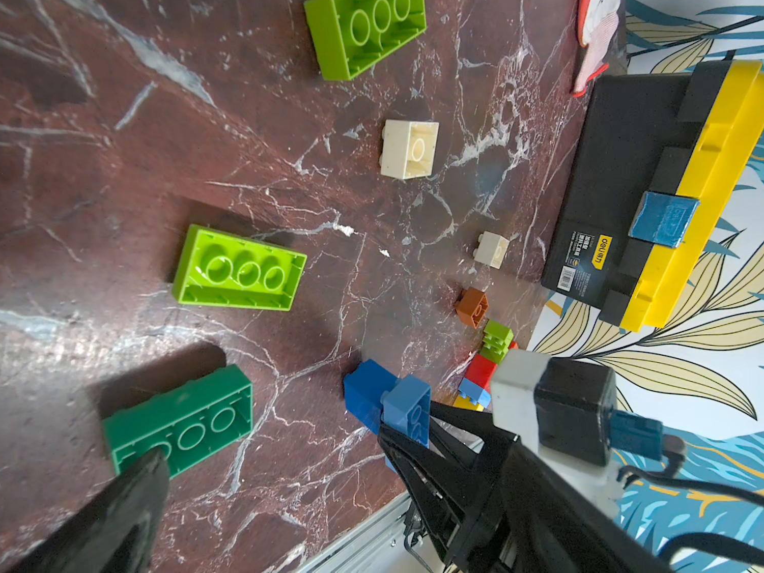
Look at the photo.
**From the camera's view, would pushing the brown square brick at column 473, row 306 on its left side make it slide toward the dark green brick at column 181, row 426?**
no

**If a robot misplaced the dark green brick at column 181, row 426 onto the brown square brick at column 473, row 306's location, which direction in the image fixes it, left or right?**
left

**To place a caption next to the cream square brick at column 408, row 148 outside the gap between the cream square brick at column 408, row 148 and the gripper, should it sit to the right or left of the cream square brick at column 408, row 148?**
right

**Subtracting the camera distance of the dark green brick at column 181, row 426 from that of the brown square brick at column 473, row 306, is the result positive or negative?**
positive

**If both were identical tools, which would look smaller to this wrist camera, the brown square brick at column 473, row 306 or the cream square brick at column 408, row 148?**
the brown square brick

